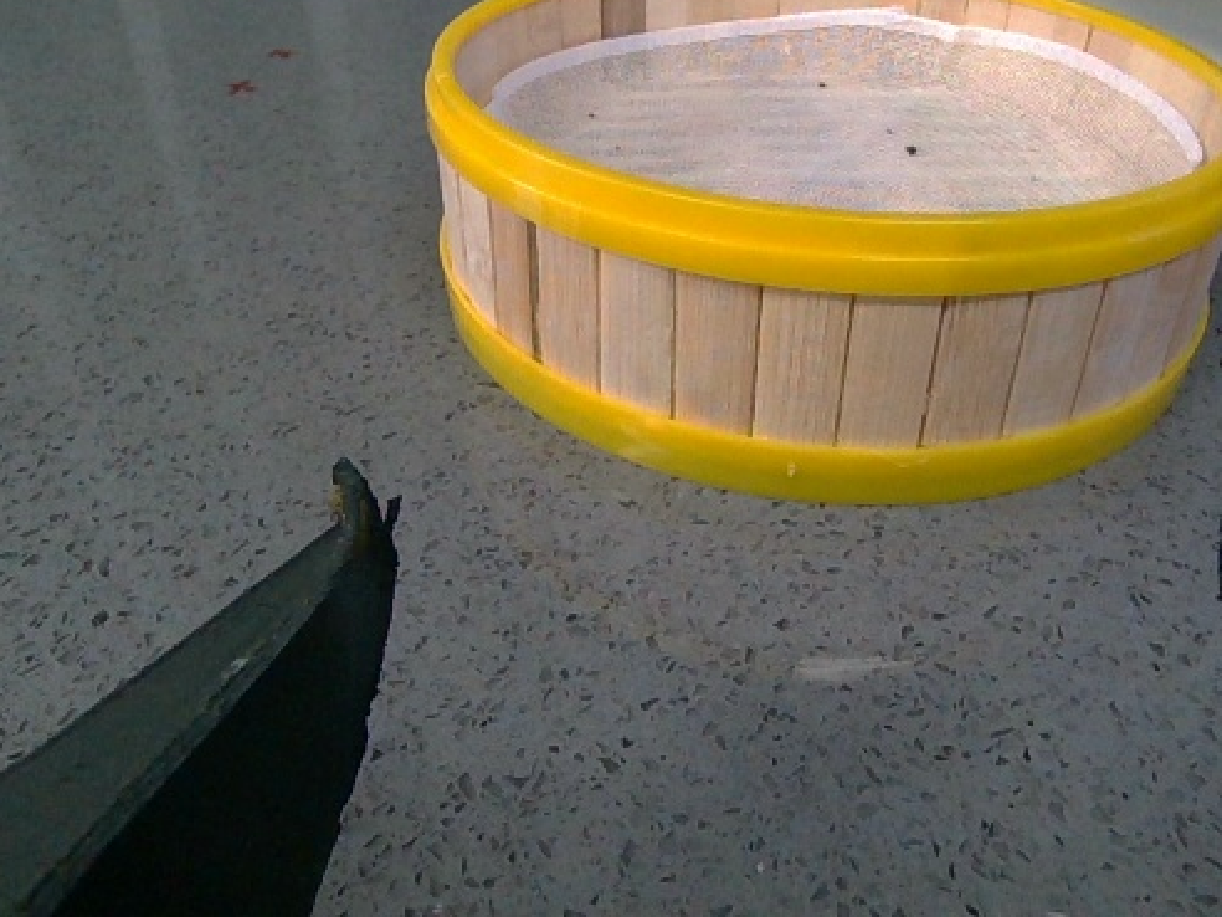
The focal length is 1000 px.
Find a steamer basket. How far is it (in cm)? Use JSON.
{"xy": [768, 346], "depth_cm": 19.4}
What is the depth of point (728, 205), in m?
0.185
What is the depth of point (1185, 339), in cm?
23.5
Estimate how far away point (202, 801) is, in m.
0.068
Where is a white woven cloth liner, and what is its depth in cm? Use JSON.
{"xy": [878, 110], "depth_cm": 34.0}
